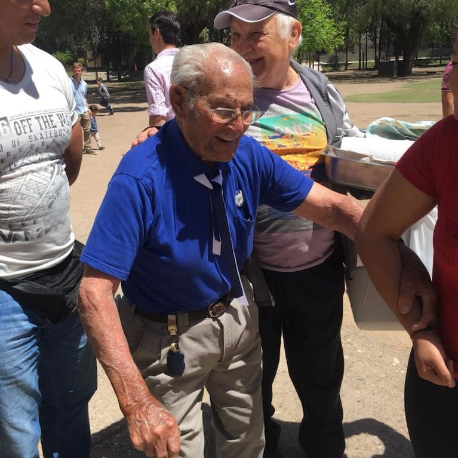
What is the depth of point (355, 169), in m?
2.285
